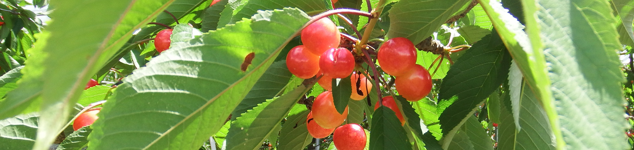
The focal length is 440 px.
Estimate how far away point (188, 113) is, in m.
0.182
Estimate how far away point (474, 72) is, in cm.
24.7
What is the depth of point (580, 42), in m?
0.130
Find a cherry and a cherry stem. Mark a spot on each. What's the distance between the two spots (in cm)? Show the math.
Cherry: pixel (414, 84), depth ≈ 24.2 cm
Cherry stem: pixel (375, 75), depth ≈ 23.9 cm
Difference in the image plane ≈ 2.2 cm
Depth difference = 24.2 − 23.9 = 0.3 cm
Total distance = √(difference in the image plane² + depth difference²) = √(2.2² + 0.3²) = 2.2 cm
